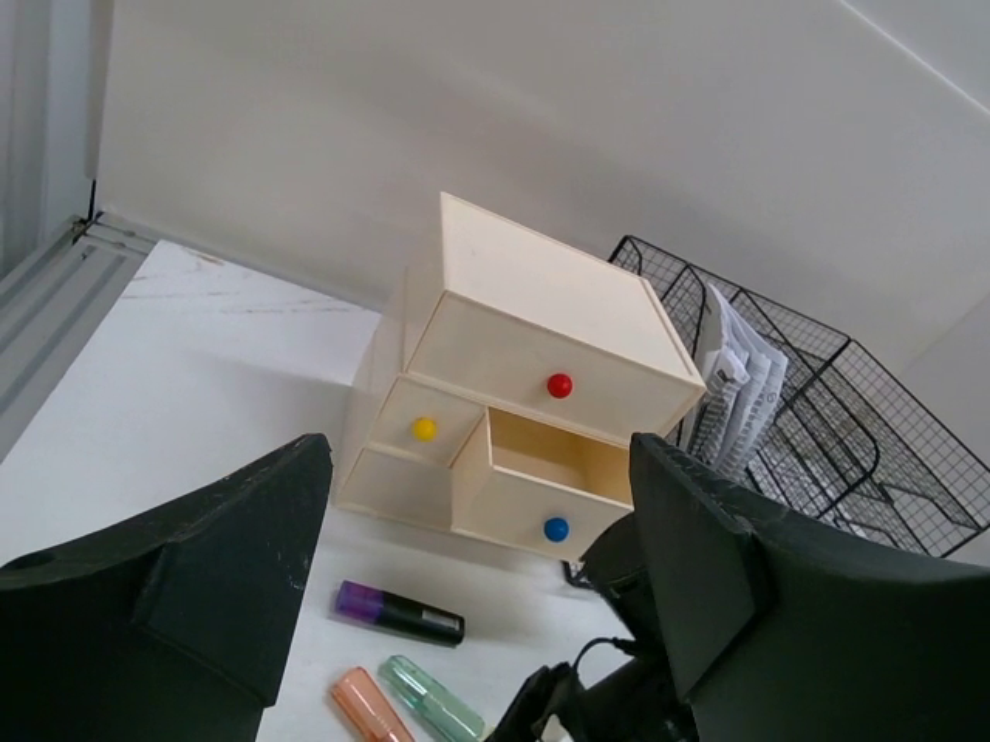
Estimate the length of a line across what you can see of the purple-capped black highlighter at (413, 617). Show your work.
Real span ≈ 10.3 cm
Edges: (338, 596), (463, 632)
Apparent span = √((463 - 338)² + (632 - 596)²) = 130 px
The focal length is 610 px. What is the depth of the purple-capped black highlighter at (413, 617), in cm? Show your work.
Distance = focal length × real span / apparent span = 610 × 10.3 / 130 = 48.3 cm
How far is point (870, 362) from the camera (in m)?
0.964
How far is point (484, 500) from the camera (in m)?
0.438
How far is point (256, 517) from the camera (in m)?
0.105
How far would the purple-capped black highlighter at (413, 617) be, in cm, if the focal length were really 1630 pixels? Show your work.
Distance = focal length × real span / apparent span = 1630 × 10.3 / 130 = 129.1 cm
